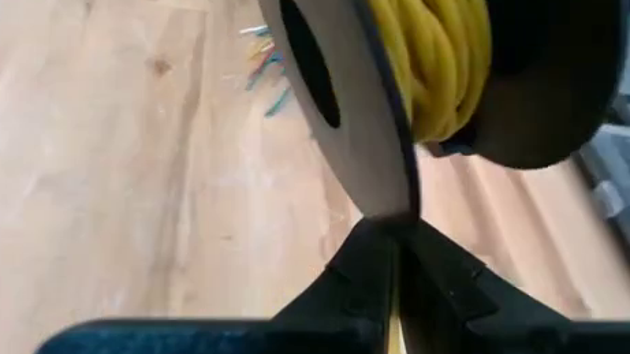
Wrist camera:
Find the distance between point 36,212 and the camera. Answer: 26.2 cm
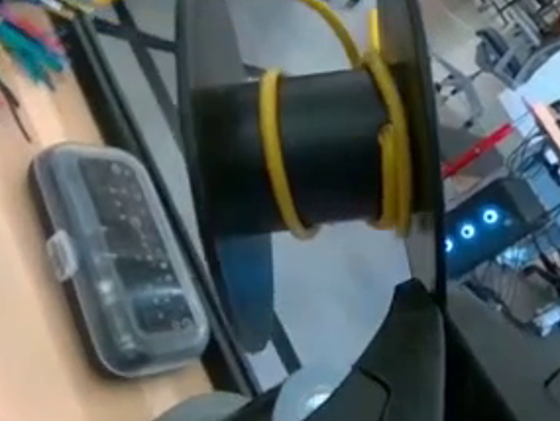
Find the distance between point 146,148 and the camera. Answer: 49.3 cm
